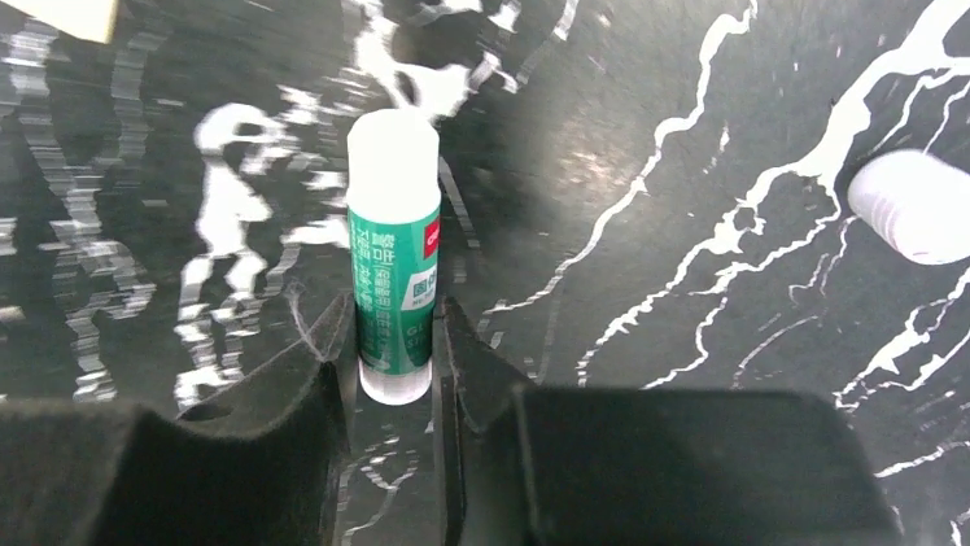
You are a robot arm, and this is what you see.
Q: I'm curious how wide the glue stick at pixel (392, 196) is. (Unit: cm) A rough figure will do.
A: 2cm
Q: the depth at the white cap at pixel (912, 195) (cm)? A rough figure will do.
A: 13cm
